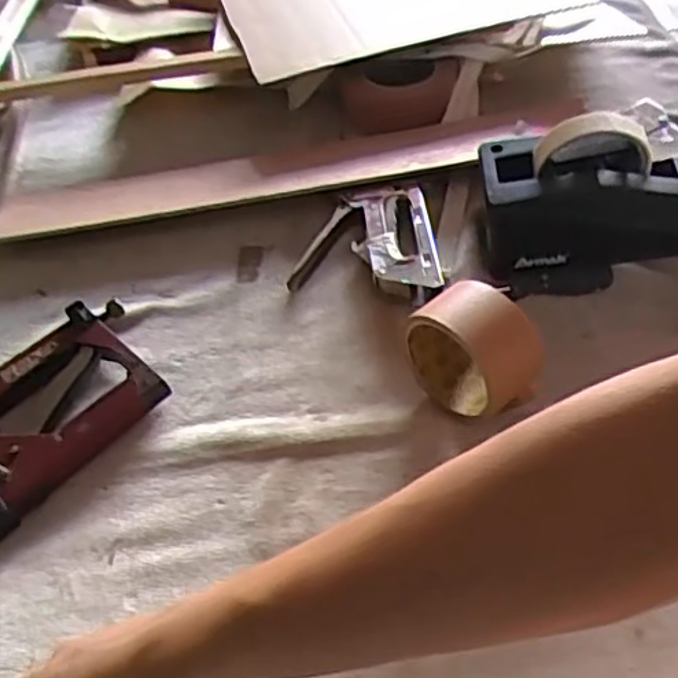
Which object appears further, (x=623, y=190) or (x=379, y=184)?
(x=379, y=184)

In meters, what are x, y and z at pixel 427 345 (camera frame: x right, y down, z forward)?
(0.066, 0.005, 0.590)

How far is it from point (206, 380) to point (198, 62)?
1.331ft

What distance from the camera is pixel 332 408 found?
58.9 centimetres

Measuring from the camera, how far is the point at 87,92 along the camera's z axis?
89.0 cm

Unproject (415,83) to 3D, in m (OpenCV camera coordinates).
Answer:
(0.077, -0.257, 0.802)

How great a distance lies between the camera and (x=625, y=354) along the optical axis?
63.9 cm

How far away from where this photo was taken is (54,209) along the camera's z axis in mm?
761

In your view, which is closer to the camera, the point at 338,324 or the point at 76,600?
the point at 76,600

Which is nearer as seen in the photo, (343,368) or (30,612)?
(30,612)

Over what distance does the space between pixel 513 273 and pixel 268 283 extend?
8.18 inches

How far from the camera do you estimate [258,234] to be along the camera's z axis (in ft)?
2.388

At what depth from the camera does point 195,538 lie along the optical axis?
1.729 feet

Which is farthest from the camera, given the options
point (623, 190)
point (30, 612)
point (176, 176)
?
point (176, 176)

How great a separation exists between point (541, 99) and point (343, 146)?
26.0 cm

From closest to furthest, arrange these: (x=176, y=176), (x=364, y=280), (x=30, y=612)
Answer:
(x=30, y=612) < (x=364, y=280) < (x=176, y=176)

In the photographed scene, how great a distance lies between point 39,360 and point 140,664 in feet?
1.177

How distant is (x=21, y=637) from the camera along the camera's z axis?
0.495 metres

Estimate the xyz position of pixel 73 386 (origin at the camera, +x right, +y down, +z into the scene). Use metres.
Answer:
(-0.207, 0.037, 0.623)

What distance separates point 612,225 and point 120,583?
17.45 inches

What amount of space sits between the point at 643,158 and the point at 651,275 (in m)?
0.103

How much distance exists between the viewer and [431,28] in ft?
4.307

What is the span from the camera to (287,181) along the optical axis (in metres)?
0.733
